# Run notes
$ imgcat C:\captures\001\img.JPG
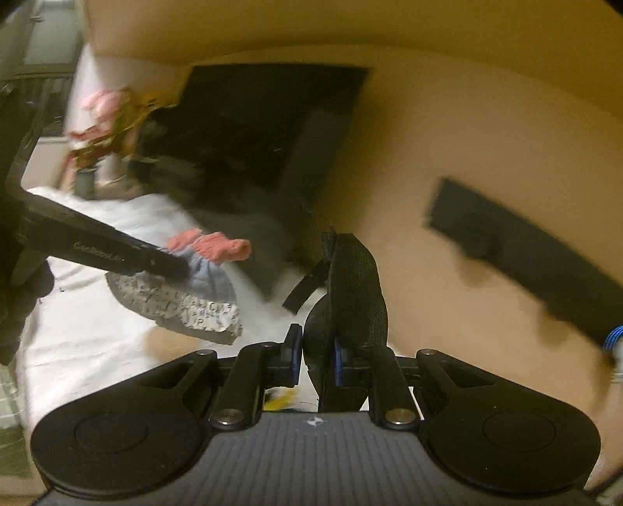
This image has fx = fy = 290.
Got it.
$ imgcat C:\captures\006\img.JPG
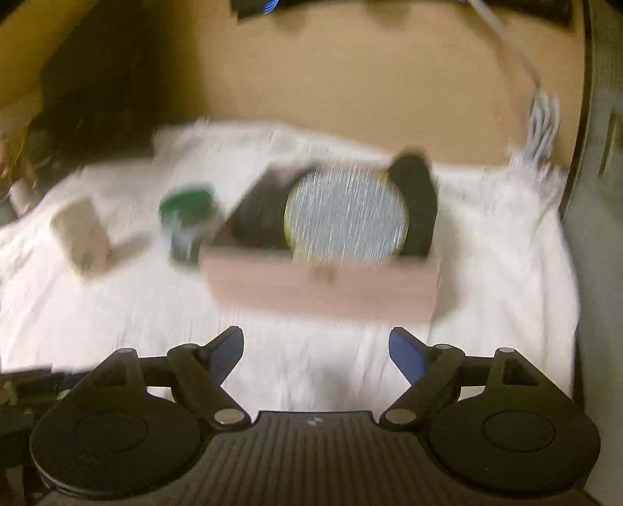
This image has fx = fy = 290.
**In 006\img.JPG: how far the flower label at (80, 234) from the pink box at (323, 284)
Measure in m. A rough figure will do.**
~0.32 m

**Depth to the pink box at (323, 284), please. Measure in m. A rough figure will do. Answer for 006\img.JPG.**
~0.22 m

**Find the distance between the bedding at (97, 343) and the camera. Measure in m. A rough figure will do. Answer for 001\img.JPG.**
~0.32 m

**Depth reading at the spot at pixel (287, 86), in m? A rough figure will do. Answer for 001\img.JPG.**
~0.47 m

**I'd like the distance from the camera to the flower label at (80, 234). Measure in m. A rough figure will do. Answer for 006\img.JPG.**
~0.27 m

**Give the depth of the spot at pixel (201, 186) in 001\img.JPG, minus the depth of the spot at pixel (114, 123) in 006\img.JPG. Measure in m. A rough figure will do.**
0.22 m

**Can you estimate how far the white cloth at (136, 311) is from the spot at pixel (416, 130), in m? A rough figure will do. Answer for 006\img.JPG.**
~0.42 m

